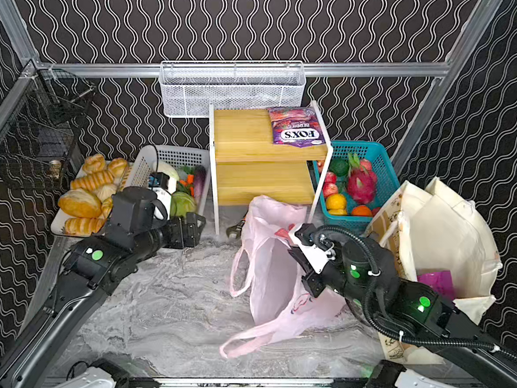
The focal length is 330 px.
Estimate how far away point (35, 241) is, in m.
0.972
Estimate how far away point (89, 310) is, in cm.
46.3
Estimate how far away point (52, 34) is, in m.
0.896
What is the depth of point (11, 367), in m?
0.399
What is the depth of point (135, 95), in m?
1.057
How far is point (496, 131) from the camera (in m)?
0.792
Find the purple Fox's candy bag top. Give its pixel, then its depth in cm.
(295, 127), 82.0 cm
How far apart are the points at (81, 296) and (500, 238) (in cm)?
88.9
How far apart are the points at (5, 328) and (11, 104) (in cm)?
56.5
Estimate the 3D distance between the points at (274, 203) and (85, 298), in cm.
53.8
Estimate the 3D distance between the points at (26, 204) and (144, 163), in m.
0.383
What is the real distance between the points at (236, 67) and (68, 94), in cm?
53.5
